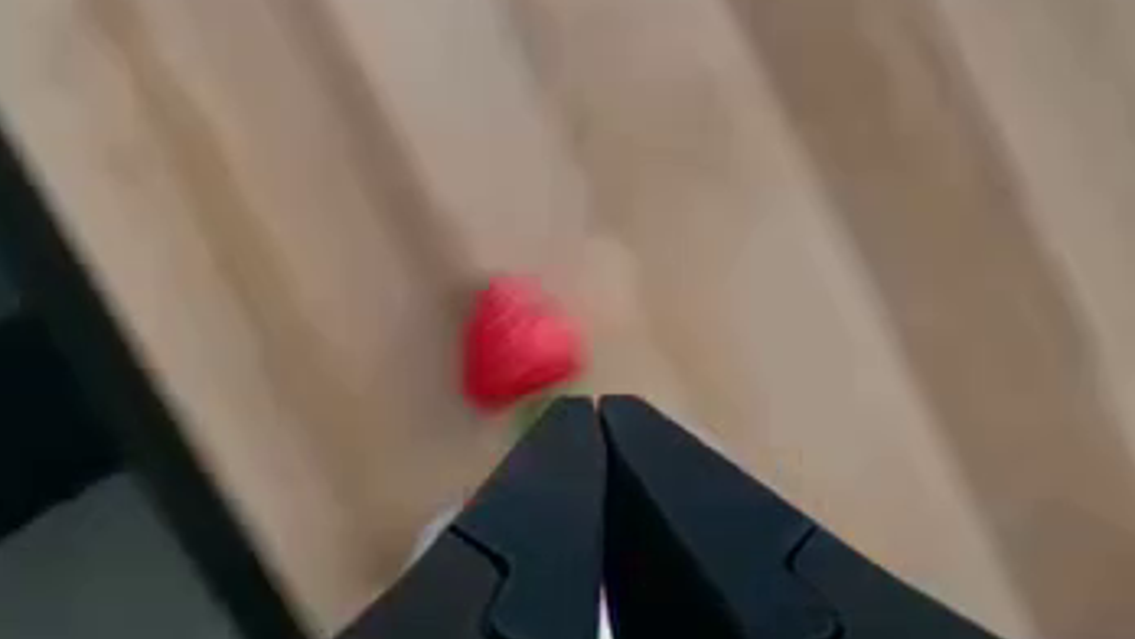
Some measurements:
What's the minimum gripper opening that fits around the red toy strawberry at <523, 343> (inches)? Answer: 1.2 inches
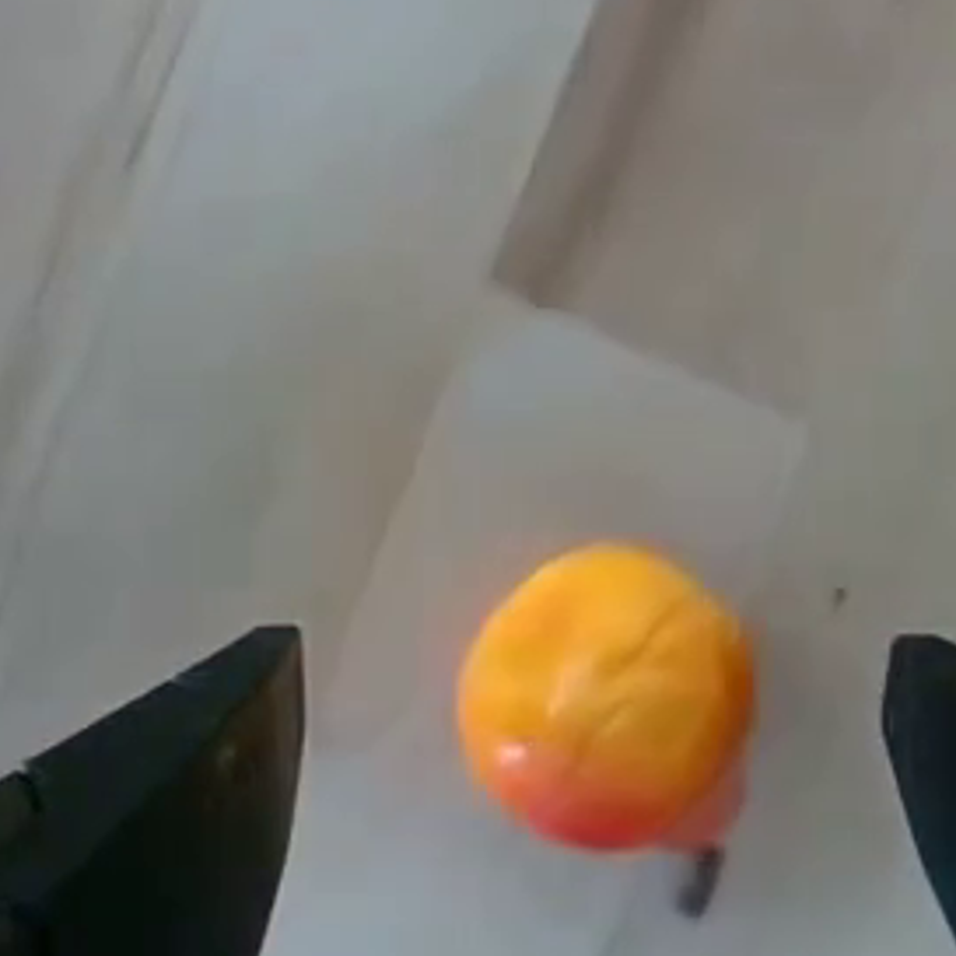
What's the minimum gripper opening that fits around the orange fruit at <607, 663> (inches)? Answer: 1.2 inches
